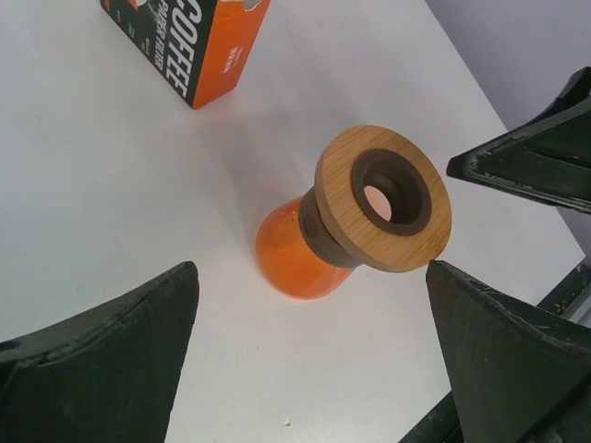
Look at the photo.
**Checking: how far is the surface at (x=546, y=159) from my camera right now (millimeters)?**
about 208 millimetres

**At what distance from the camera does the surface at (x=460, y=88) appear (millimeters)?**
about 582 millimetres

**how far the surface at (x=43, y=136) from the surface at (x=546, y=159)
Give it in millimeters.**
about 349 millimetres

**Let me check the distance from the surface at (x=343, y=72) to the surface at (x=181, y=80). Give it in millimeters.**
about 214 millimetres

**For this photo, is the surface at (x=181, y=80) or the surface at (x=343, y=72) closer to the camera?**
the surface at (x=181, y=80)

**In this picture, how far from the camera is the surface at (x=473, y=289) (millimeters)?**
about 107 millimetres

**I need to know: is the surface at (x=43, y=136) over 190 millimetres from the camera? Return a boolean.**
true

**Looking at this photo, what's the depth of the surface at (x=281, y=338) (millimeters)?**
about 331 millimetres

